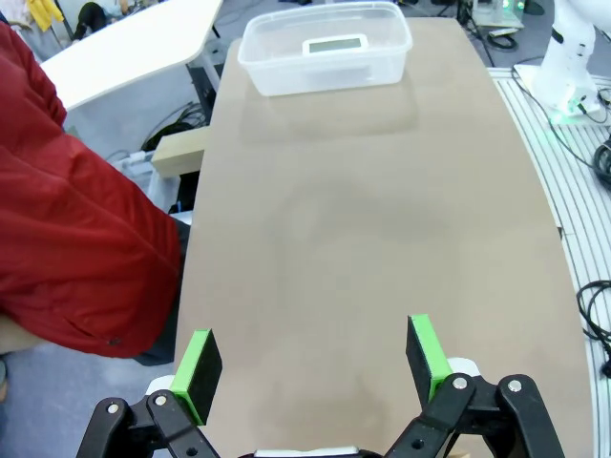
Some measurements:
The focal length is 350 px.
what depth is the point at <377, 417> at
Depth: 387 mm.

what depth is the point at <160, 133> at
Depth: 1927 mm.

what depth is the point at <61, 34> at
Depth: 2894 mm.

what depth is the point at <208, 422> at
Depth: 414 mm.

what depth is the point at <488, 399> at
Depth: 87 mm.

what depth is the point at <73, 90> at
Depth: 915 mm.

